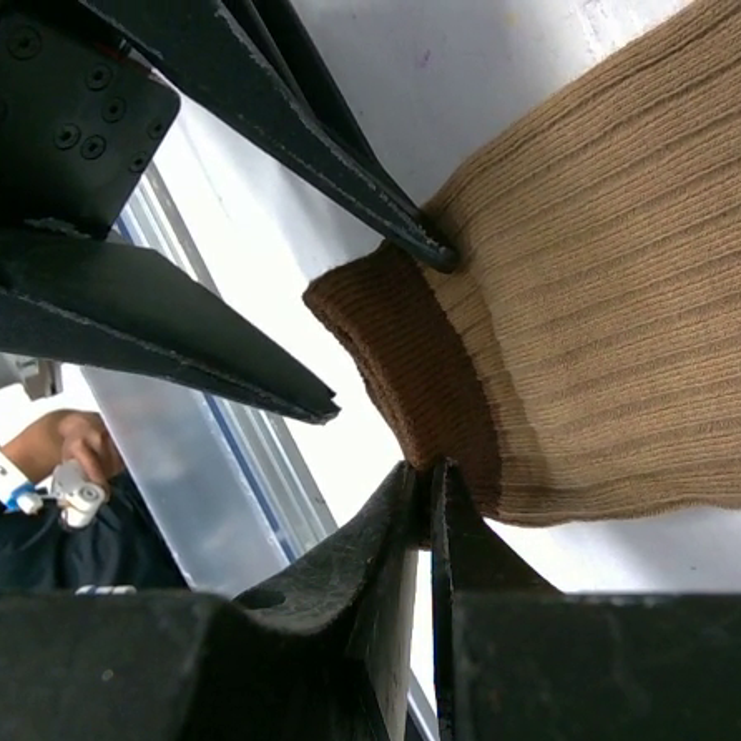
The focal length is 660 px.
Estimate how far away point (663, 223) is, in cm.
10.9
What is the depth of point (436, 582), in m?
0.082
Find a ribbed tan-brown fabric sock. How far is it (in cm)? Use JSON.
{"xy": [705, 306], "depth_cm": 10.8}
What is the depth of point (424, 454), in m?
0.144
